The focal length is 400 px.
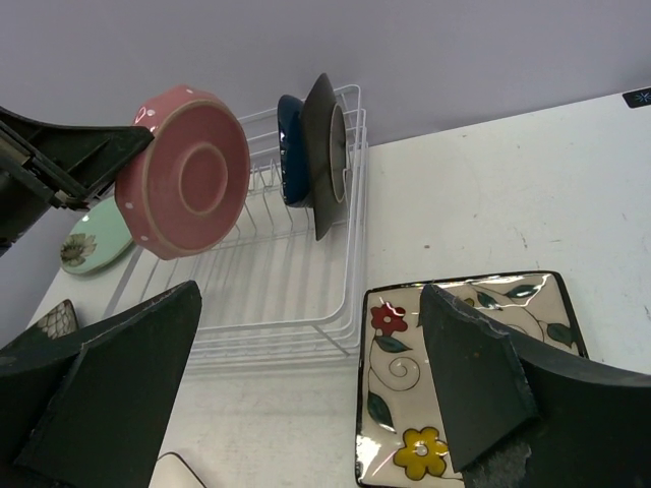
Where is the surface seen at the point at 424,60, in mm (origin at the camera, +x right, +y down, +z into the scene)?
(137, -263, 550)

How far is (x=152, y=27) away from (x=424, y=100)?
40.2 centimetres

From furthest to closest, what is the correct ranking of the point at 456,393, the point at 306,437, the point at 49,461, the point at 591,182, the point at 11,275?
the point at 11,275 > the point at 591,182 > the point at 306,437 > the point at 456,393 > the point at 49,461

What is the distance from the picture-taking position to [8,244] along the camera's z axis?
34.1cm

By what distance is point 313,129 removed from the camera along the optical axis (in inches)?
17.49

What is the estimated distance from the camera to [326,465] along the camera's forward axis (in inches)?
15.57

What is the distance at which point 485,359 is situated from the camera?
0.307 ft

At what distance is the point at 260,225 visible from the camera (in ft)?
2.098

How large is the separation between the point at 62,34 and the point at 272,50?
0.300 meters

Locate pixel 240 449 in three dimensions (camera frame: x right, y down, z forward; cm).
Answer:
(-9.4, 22.0, 43.6)

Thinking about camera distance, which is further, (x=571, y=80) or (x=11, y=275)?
(x=11, y=275)

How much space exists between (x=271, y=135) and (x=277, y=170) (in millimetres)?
71

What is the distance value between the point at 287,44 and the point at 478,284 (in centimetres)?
41.2

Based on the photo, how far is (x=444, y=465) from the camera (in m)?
0.349

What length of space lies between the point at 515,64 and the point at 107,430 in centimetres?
61.6

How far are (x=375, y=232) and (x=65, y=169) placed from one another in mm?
362

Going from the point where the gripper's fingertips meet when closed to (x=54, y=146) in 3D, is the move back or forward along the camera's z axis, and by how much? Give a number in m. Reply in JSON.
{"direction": "forward", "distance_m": 0.185}

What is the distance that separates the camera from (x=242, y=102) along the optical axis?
637 millimetres

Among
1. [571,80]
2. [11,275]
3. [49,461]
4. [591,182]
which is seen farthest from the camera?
[11,275]

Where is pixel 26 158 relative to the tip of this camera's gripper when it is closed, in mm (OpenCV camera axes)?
(-235, -91, 168)

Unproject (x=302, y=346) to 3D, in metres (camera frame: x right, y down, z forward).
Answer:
(-0.028, 0.117, 0.484)

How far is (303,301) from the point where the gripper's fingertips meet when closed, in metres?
0.377

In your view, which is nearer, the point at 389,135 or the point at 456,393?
the point at 456,393

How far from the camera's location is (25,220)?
33.6 centimetres

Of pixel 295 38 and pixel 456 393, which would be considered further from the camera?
pixel 295 38

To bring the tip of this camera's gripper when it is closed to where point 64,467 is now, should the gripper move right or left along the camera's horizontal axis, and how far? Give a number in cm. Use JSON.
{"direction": "left", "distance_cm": 4.3}

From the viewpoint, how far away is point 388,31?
1.727 ft
